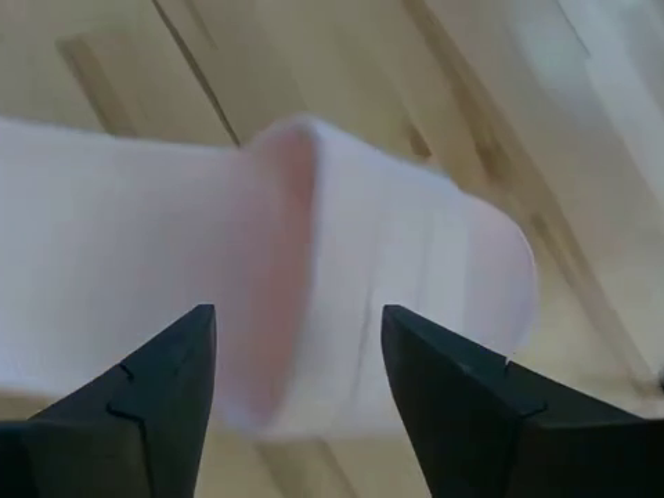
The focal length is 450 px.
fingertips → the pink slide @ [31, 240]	89 millimetres
